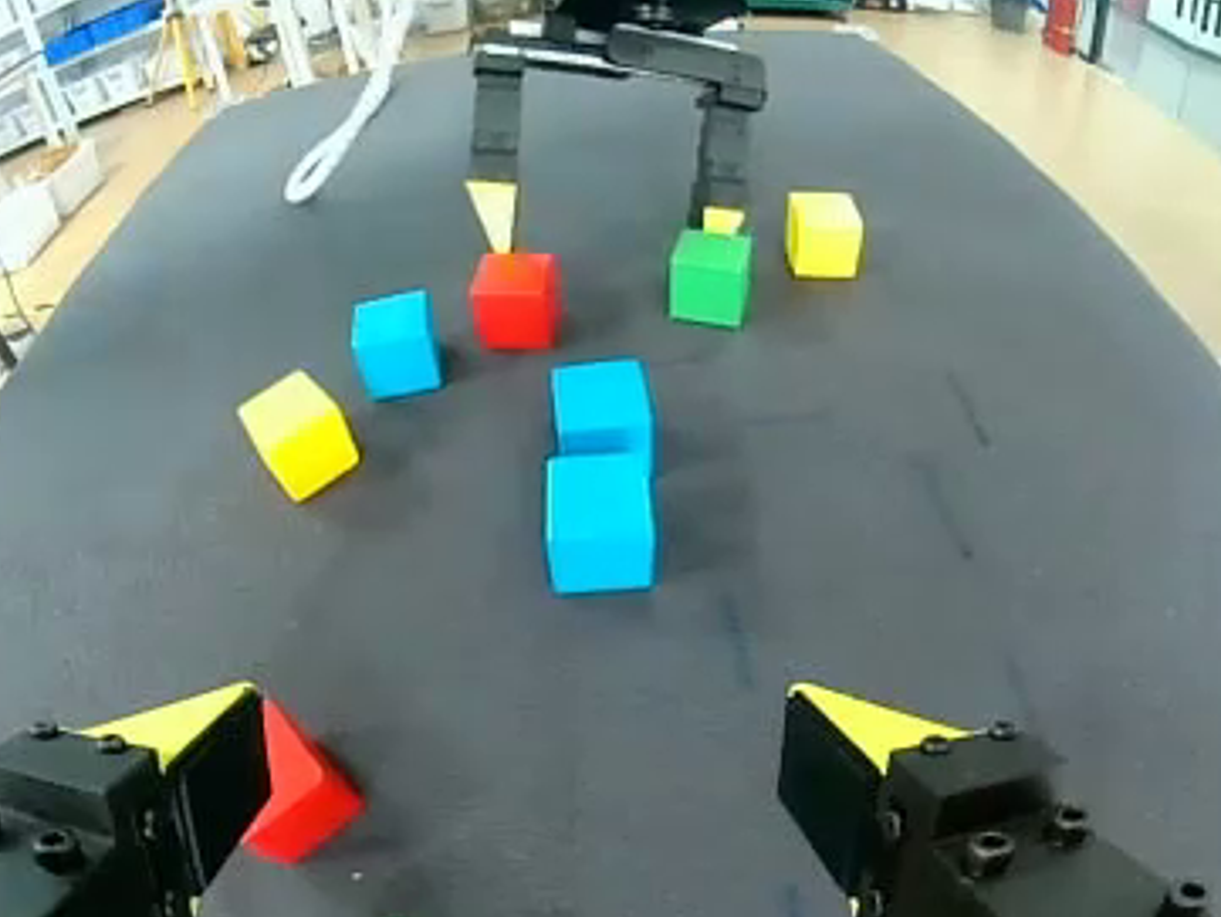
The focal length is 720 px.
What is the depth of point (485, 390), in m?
0.284
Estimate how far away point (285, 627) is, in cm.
21.8
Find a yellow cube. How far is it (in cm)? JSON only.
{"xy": [299, 428], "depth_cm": 23.9}
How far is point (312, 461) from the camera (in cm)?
24.9
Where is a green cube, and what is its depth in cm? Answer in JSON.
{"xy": [711, 265], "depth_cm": 28.0}
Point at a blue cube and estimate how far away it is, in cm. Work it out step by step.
Pixel: (397, 350)
Edges: (386, 299), (403, 392)
Span in pixels = √((403 - 386)² + (392 - 299)²) = 95 px
Actual span ≈ 3.8 cm
Depth = focal length · actual span / span in pixels = 720 · 3.8 / 95 = 28.8 cm
